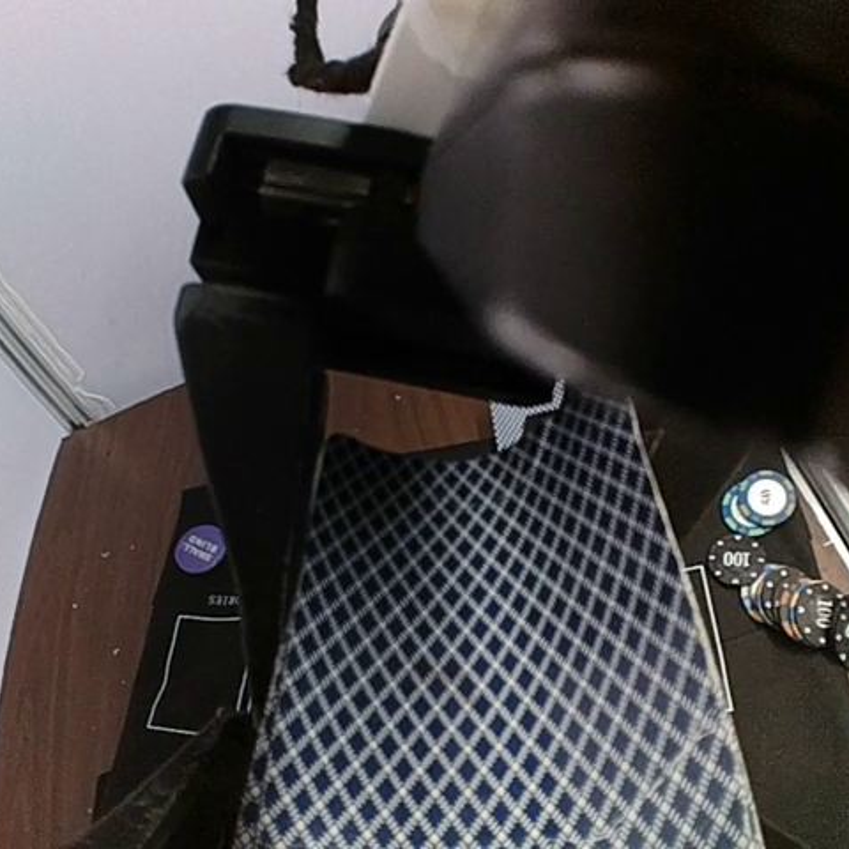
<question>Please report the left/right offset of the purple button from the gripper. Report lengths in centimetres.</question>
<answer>Left: 19.3 cm</answer>
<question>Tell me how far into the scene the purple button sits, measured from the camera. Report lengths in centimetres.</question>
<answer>46.2 cm</answer>
